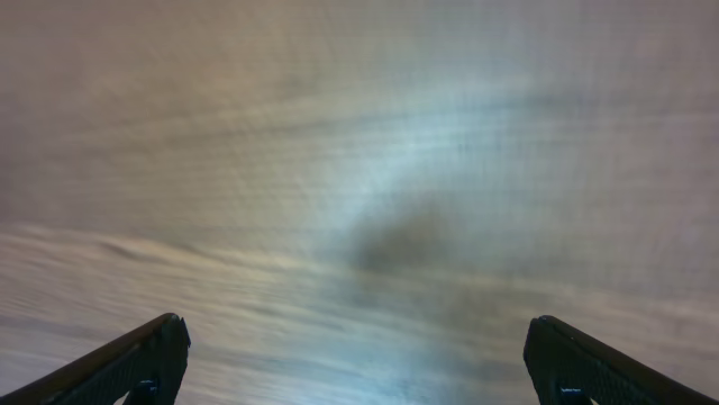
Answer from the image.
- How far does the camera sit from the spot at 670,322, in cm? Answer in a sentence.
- The z-distance from the camera to the spot at 670,322 is 21.5 cm.
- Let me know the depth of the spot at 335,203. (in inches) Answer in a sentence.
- From where the picture was taken, the spot at 335,203 is about 9.7 in away.
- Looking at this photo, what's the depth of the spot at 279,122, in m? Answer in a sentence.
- From the lens, the spot at 279,122 is about 0.254 m away.
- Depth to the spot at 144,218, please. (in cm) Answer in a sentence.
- The spot at 144,218 is at a depth of 27.1 cm.
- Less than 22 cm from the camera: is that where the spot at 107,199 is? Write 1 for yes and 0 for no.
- 0
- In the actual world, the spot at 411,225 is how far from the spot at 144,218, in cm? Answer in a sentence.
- The distance separating the spot at 411,225 and the spot at 144,218 is roughly 19.8 cm.
